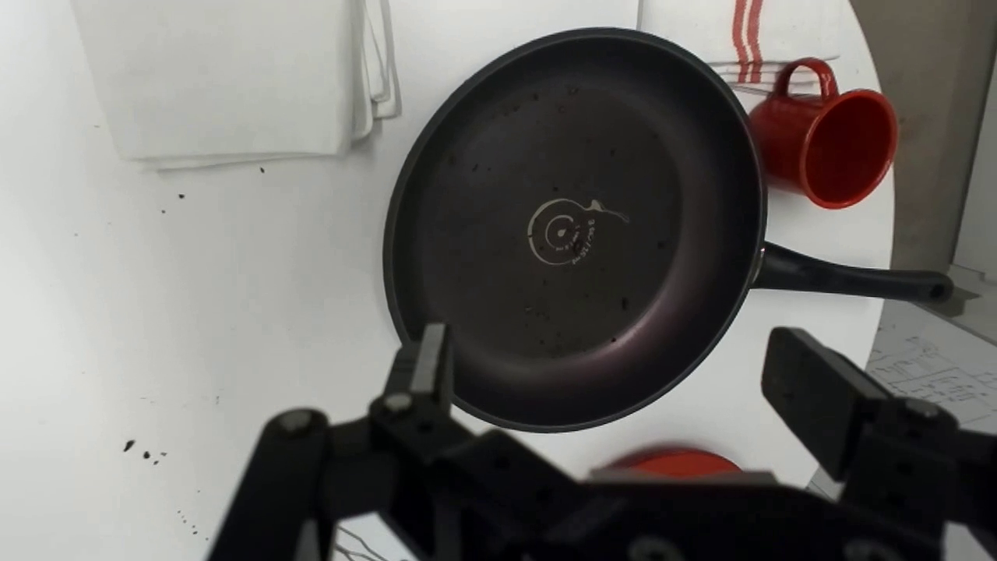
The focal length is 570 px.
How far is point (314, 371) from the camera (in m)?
0.46
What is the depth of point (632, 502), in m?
0.09
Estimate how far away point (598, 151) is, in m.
0.46
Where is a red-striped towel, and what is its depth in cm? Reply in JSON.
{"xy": [748, 39], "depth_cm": 46.6}
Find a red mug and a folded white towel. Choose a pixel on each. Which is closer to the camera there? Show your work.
Red mug: at (826, 148), depth: about 48.0 cm
Folded white towel: at (227, 77), depth: about 36.2 cm
Depths: 36.2 < 48.0
Closer to the camera: folded white towel
